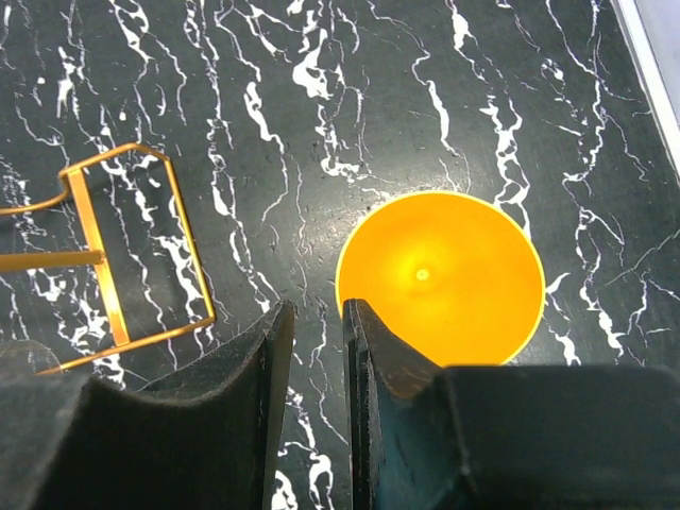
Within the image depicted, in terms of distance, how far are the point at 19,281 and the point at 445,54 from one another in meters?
0.43

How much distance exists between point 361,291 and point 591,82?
0.26 m

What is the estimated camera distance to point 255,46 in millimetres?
353

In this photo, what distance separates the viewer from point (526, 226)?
325mm

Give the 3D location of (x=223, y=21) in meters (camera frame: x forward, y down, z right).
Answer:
(0.357, -0.204, -0.101)

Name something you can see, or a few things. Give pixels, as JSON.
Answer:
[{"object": "wine glass rack", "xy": [94, 255]}, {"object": "orange wine glass", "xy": [446, 276]}]

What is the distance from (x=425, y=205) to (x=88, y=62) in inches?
14.22

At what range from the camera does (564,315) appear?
32.1 cm

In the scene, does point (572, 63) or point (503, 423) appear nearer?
point (503, 423)

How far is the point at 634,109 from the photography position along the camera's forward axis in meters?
0.31

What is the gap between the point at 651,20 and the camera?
1.027ft

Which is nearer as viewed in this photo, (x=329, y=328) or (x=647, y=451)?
(x=647, y=451)

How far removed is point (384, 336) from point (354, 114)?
27.5cm

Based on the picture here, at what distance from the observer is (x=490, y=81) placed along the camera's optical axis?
1.073ft

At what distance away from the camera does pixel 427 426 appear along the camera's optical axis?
46 mm

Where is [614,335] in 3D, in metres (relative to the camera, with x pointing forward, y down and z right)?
(0.316, 0.058, 0.209)

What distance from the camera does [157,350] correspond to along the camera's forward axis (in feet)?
1.21
